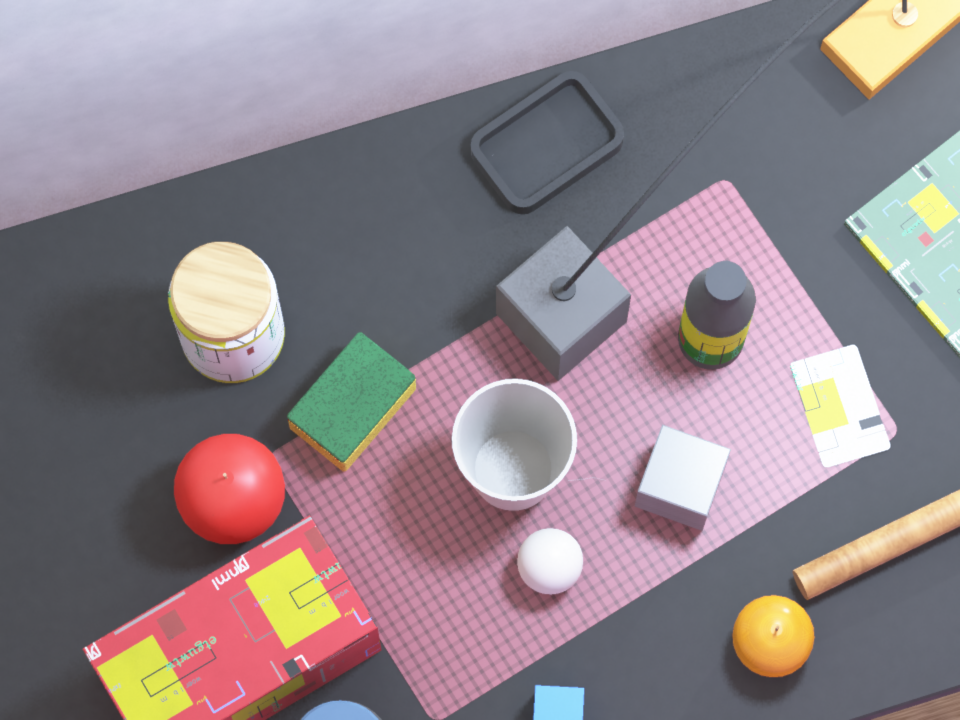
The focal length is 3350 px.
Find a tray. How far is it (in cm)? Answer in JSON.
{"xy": [547, 142], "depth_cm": 261.9}
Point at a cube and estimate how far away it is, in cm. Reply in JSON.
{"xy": [682, 477], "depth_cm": 249.7}
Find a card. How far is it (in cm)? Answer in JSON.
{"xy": [840, 406], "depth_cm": 256.7}
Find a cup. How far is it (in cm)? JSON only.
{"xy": [514, 442], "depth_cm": 255.6}
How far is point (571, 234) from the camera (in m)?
2.517
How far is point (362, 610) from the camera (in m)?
2.428
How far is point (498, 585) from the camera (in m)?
2.532
